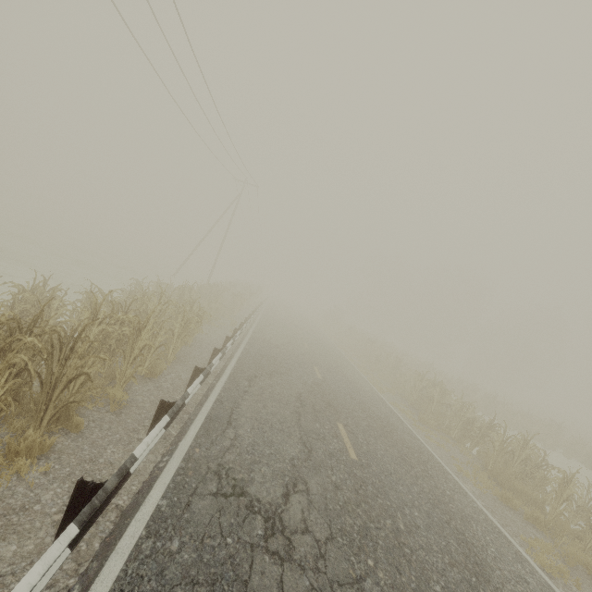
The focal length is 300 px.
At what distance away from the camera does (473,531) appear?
6.05 meters

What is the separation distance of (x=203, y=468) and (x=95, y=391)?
267cm

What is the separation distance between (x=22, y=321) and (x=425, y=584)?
7296 mm

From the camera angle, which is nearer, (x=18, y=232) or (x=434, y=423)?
(x=434, y=423)

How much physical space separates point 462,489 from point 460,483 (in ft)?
1.25

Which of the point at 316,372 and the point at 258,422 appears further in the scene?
the point at 316,372

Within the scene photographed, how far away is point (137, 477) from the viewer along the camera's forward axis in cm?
432

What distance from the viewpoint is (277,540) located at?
395cm

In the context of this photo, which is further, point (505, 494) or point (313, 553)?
point (505, 494)

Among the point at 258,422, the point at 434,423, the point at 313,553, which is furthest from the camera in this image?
the point at 434,423

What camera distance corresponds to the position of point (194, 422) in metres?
6.05

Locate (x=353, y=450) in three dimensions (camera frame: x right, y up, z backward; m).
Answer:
(1.44, -3.83, -7.36)

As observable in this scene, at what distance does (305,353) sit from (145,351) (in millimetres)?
10457

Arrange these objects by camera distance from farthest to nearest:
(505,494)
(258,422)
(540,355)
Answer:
(540,355) → (505,494) → (258,422)

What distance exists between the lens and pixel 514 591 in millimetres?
4816

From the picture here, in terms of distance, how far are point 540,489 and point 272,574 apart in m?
10.5

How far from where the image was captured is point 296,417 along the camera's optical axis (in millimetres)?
7930

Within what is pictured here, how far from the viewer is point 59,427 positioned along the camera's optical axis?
15.0 ft

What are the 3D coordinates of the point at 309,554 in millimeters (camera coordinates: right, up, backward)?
(177, -3417, -3912)

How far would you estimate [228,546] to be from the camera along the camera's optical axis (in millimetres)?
3623

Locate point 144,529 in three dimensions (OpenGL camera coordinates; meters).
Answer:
(-1.78, -2.75, -3.48)
